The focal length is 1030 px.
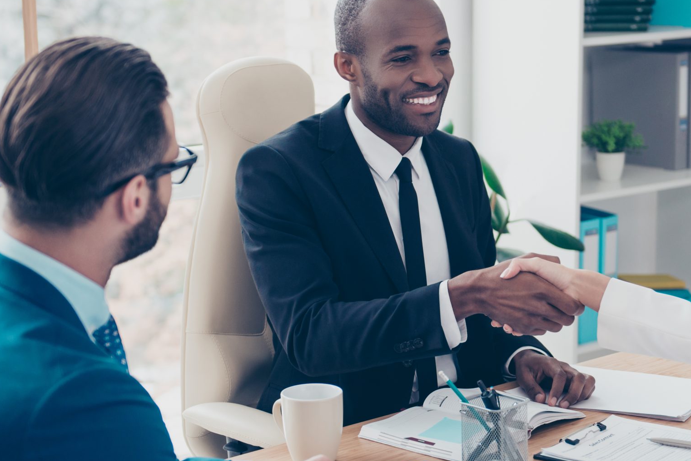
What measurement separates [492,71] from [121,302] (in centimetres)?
143

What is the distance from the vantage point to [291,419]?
4.62 feet

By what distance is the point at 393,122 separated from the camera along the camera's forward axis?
2.01 metres

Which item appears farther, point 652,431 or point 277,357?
point 277,357

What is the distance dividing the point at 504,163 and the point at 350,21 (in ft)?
4.01

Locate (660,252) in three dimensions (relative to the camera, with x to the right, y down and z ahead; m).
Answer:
(1.14, 0.08, 3.69)

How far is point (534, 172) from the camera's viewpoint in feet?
10.1

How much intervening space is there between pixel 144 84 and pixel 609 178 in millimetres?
2322

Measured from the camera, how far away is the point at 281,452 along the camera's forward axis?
58.6 inches

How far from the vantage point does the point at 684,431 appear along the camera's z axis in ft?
4.97

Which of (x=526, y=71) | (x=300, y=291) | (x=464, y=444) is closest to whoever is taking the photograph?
(x=464, y=444)

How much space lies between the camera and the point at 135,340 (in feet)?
11.4

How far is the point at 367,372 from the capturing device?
6.10ft

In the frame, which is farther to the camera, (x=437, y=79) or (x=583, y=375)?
(x=437, y=79)

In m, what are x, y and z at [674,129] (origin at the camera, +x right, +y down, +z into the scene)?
(1.03, -0.32, 3.20)

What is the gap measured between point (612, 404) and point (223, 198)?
824 millimetres

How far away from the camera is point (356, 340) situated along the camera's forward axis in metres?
1.73

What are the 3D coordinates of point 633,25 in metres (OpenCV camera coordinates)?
(0.85, -0.61, 3.03)

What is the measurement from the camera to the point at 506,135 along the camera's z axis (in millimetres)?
3148

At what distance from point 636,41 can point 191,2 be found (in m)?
1.35

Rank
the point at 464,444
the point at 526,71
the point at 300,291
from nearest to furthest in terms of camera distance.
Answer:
the point at 464,444 < the point at 300,291 < the point at 526,71

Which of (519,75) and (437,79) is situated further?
(519,75)

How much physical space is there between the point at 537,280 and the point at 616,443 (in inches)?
14.4
